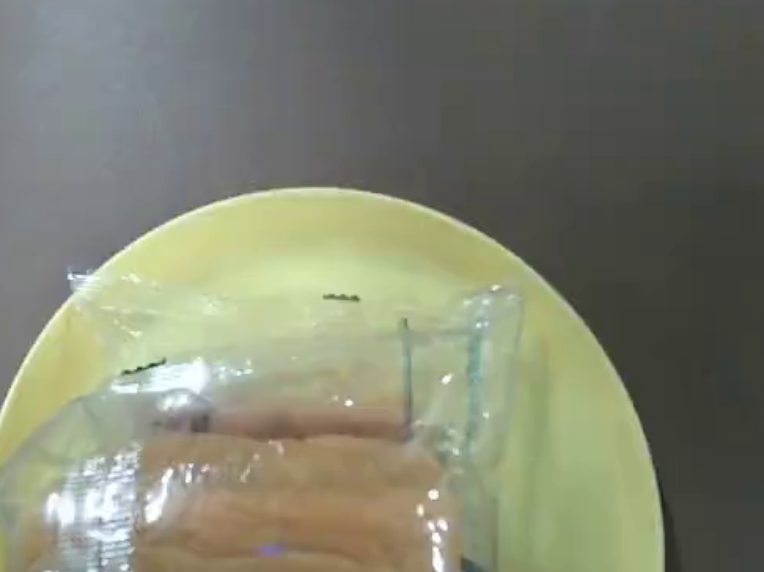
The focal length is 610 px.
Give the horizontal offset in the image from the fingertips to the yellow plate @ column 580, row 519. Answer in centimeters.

My estimate is 8.0 centimeters right.

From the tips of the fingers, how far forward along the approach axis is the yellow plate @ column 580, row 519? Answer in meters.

0.010 meters forward.

